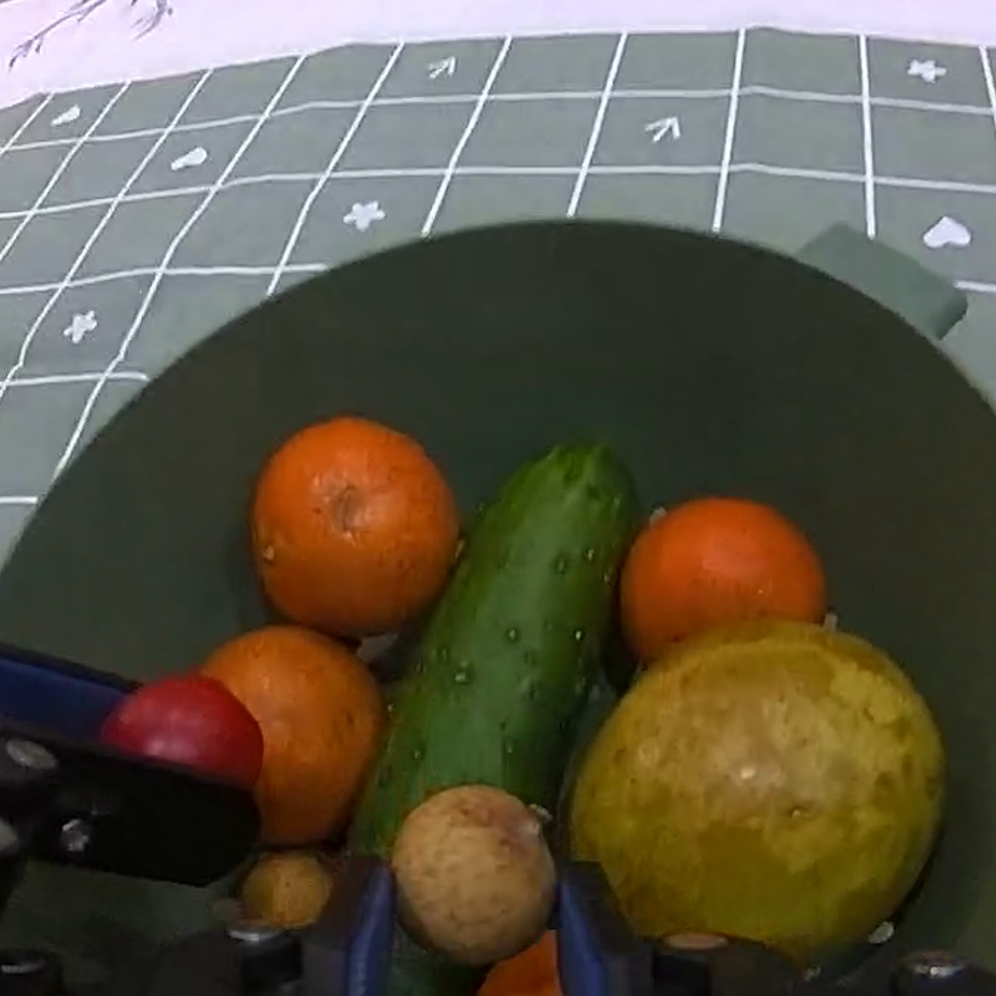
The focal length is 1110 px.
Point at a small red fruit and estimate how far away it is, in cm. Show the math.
Pixel: (184, 725)
Opposite edges: (121, 700), (264, 744)
Apparent size = sqrt((264 - 121)**2 + (744 - 700)**2) = 150 px
Actual size ~ 2.4 cm
Distance from the camera = focal length * actual size / apparent size = 1110 * 2.4 / 150 = 17.8 cm
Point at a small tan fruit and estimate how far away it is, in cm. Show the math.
Pixel: (472, 871)
Opposite edges: (451, 789), (495, 966)
Apparent size = sqrt((495 - 451)**2 + (966 - 789)**2) = 182 px
Actual size ~ 2.5 cm
Distance from the camera = focal length * actual size / apparent size = 1110 * 2.5 / 182 = 15.2 cm
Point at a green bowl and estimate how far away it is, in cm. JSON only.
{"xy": [790, 342], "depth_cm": 20.2}
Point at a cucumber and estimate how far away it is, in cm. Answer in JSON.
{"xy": [517, 634], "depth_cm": 21.3}
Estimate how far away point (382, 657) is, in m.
0.234
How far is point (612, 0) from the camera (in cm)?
40.1
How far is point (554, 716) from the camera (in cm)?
21.2
